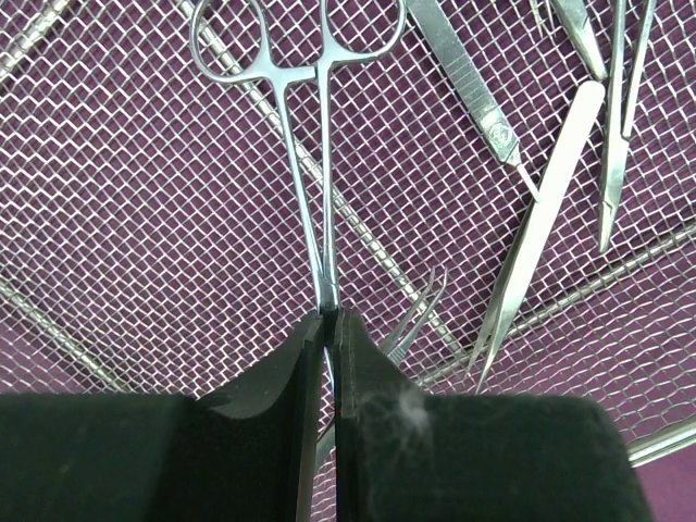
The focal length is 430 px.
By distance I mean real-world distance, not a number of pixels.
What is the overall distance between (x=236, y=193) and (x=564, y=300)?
14.6cm

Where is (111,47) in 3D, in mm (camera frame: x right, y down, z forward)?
(-86, -79, 151)

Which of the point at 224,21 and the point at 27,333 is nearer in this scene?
the point at 224,21

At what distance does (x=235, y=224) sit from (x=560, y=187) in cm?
12.8

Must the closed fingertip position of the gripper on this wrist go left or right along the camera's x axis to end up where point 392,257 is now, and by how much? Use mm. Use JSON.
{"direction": "right", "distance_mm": 24}

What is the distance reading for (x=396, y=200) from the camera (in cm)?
17.0

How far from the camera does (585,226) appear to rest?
0.169 m

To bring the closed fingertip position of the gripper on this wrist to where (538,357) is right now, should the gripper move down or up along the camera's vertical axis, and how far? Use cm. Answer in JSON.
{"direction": "down", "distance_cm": 2.3}

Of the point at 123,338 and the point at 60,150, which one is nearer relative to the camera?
the point at 60,150

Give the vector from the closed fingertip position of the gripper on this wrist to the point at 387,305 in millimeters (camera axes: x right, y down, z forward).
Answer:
(23, -2, 40)

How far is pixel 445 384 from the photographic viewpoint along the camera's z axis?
0.203m

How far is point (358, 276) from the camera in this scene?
18.4cm

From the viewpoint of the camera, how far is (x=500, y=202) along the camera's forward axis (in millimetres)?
168

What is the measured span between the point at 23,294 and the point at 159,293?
2.58 inches

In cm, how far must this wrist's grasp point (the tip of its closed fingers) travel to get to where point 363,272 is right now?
4.0

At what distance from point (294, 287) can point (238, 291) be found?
2.5 centimetres

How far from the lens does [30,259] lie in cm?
18.8

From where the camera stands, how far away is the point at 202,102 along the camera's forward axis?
0.158m

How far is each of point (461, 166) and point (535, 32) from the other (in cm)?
5.0

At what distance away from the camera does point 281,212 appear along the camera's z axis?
17.4 centimetres

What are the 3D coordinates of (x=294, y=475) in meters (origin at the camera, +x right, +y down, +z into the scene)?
(-0.010, 0.036, 0.072)

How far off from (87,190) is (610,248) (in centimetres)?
21.5

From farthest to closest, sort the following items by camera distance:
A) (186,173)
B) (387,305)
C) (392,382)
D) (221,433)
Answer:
1. (387,305)
2. (186,173)
3. (392,382)
4. (221,433)

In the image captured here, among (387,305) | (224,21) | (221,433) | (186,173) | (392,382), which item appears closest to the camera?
(221,433)

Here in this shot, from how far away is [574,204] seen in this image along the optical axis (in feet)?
0.542

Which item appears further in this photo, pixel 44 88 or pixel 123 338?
pixel 123 338

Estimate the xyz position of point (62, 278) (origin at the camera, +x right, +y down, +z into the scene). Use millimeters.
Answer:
(-130, 5, 190)
